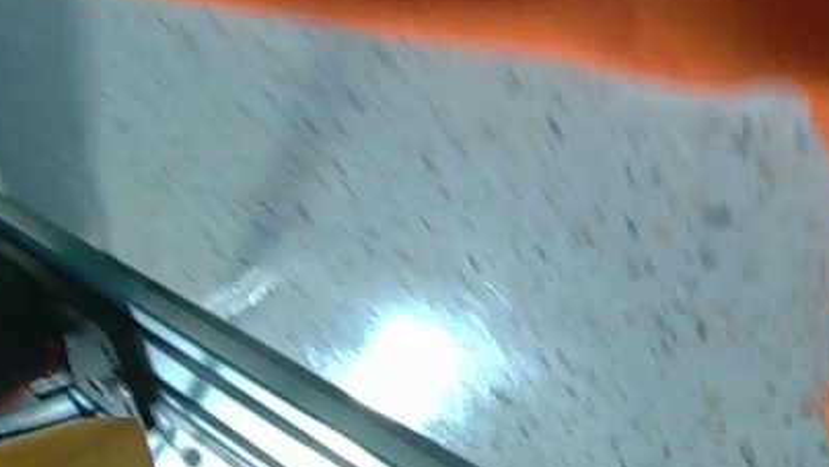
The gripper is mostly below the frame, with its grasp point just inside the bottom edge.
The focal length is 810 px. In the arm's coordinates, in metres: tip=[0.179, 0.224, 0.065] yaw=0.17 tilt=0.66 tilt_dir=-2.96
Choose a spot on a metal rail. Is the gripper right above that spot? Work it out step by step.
Metal rail: pixel (282, 416)
Going straight down, the gripper lands at: (748, 246)
Error right in the image ≈ -0.162 m
Error up in the image ≈ -0.135 m
Image right, in the arm's axes = (cos(yaw), sin(yaw)) = (cos(0.17), sin(0.17)) = (0.986, 0.169)
Image up, in the arm's axes = (-sin(yaw), cos(yaw)) = (-0.169, 0.986)
Move = error right × image right + error up × image up = -0.162 × (0.986, 0.169) + (-0.135) × (-0.169, 0.986) = (-0.137, -0.160) m
New position = tip + move = (0.179, 0.224) + (-0.137, -0.160) = (0.042, 0.064) m
Length of the move = √((-0.137)² + (-0.160)²) = 0.211 m
Lined up (within 0.02 m)? 0.211 ≥ 0.02, so no
